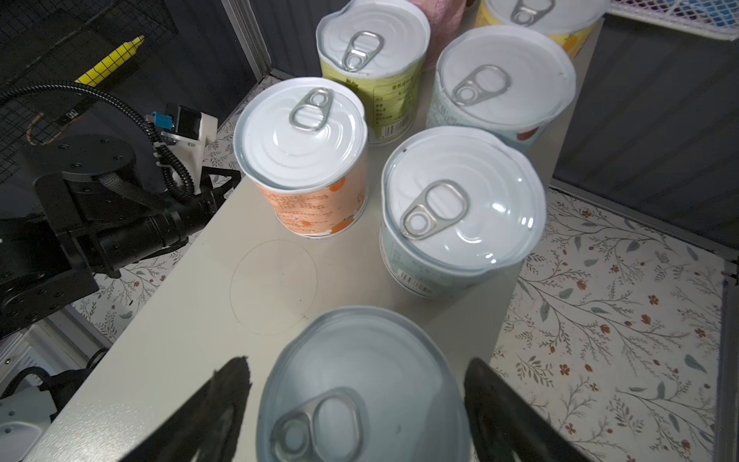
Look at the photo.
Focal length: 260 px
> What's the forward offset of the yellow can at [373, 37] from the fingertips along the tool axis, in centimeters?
14.1
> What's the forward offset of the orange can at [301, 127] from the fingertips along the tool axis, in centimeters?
8.9
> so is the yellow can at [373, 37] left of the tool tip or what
no
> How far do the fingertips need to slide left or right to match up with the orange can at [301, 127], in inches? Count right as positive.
-1.1
